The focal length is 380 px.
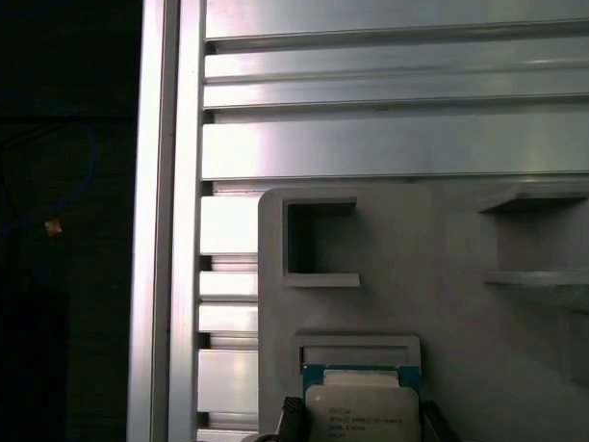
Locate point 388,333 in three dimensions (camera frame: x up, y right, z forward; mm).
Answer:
(-53, 44, 178)

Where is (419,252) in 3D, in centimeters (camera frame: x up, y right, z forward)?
(-1.5, 6.0, 18.1)

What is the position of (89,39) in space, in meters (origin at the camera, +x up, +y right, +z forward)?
(0.541, -0.611, 1.138)

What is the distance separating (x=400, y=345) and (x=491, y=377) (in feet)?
0.155

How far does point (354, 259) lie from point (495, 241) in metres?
0.067

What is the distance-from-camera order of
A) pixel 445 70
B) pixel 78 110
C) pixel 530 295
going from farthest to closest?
1. pixel 78 110
2. pixel 445 70
3. pixel 530 295

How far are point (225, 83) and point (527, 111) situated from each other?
15.8cm

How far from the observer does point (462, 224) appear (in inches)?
7.13

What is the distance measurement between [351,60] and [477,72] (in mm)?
65

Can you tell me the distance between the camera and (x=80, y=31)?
3.754 feet

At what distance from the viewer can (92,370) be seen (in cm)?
101.7

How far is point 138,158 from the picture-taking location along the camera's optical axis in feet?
0.675

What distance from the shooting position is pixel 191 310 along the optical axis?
19.4 cm

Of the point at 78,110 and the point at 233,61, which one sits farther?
the point at 78,110

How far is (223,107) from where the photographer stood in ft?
0.677

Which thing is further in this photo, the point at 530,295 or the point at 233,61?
the point at 233,61

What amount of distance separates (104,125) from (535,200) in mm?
1179

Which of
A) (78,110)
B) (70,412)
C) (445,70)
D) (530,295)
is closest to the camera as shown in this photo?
(530,295)

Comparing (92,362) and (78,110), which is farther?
(78,110)

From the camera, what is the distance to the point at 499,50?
0.195 m

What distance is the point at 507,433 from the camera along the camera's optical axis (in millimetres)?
169

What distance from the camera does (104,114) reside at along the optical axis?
1.104 m

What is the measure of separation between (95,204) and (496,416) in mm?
1126
